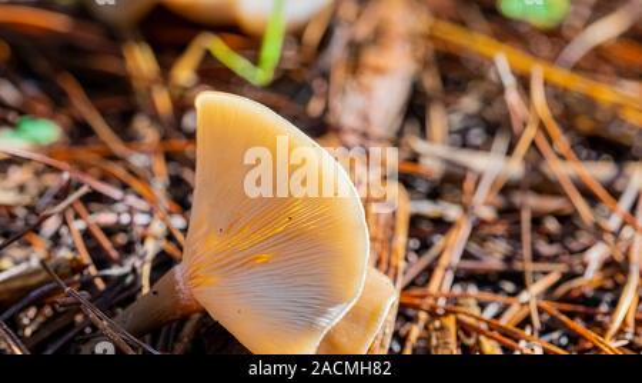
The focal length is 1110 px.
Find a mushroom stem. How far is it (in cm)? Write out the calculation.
Pixel: (160, 305)
Opposite edges: (123, 327), (187, 287)
Size in pixels = sqrt((187 - 123)^2 + (327 - 287)^2) = 75 px
True size ≈ 1.5 cm
Depth = focal length * true size / size in pixels = 1110 * 1.5 / 75 = 22.2 cm
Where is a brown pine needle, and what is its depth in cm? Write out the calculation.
Pixel: (581, 330)
Opposite edges: (539, 305), (621, 353)
Size in pixels = sqrt((621 - 539)^2 + (353 - 305)^2) = 95 px
True size ≈ 2.0 cm
Depth = focal length * true size / size in pixels = 1110 * 2.0 / 95 = 23.4 cm
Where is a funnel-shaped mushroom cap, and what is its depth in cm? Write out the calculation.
Pixel: (267, 233)
Opposite edges: (224, 93), (304, 350)
Size in pixels = sqrt((304 - 224)^2 + (350 - 93)^2) = 269 px
True size ≈ 5.1 cm
Depth = focal length * true size / size in pixels = 1110 * 5.1 / 269 = 21.0 cm
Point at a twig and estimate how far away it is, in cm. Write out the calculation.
Pixel: (100, 316)
Opposite edges: (40, 263), (157, 353)
Size in pixels = sqrt((157 - 40)^2 + (353 - 263)^2) = 148 px
True size ≈ 2.9 cm
Depth = focal length * true size / size in pixels = 1110 * 2.9 / 148 = 21.8 cm
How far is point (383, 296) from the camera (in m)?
0.218
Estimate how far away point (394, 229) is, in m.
0.266
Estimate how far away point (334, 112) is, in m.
0.304
